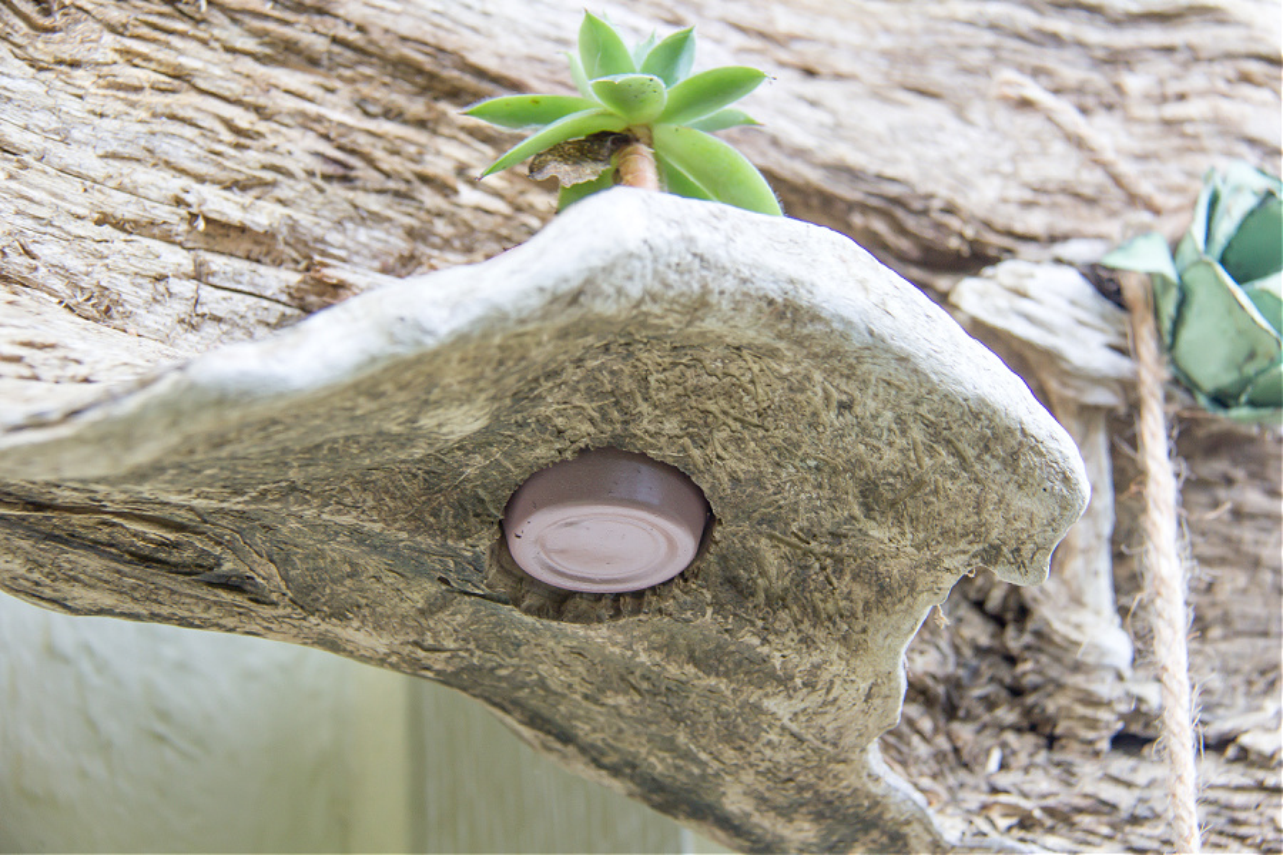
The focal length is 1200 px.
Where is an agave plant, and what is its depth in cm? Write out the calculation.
Location: (637, 121)
Edge pixels: (472, 107), (751, 124)
Apparent span = √((751 - 472)² + (124 - 107)²) = 280 px
True span ≈ 6.6 cm
Distance = focal length · true span / apparent span = 1200 · 6.6 / 280 = 28.3 cm
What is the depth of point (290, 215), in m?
0.332
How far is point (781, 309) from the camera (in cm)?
22.0
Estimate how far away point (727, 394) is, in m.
0.240
